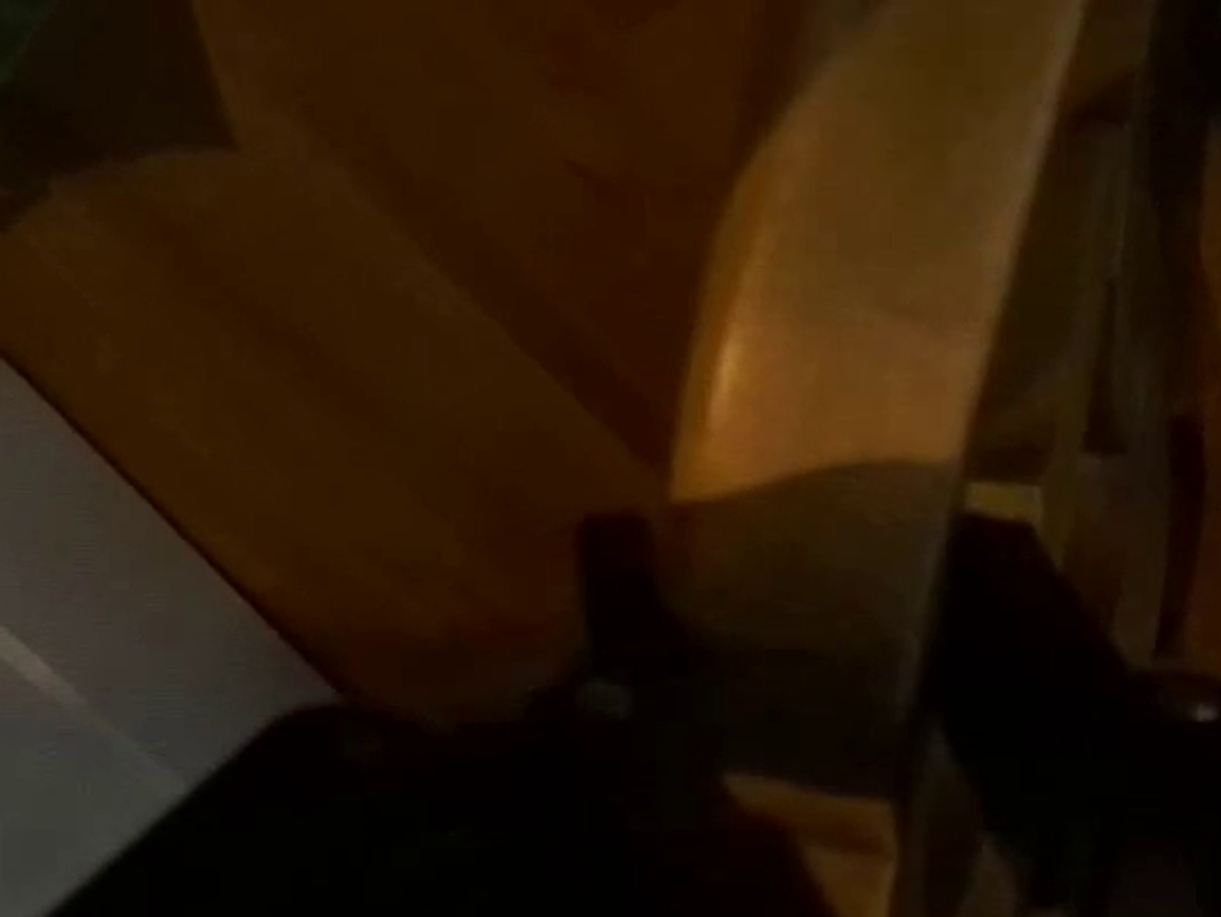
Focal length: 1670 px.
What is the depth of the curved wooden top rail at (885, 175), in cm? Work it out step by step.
Real size ≈ 2.3 cm
Edges: (756, 142), (1029, 212)
Size in the image = √((1029 − 756)² + (212 − 142)²) = 282 px
Distance = focal length × real size ÷ size in the image = 1670 × 2.3 ÷ 282 = 13.6 cm
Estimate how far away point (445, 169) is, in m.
1.206
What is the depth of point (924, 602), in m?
0.145
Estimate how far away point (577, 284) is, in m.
1.259
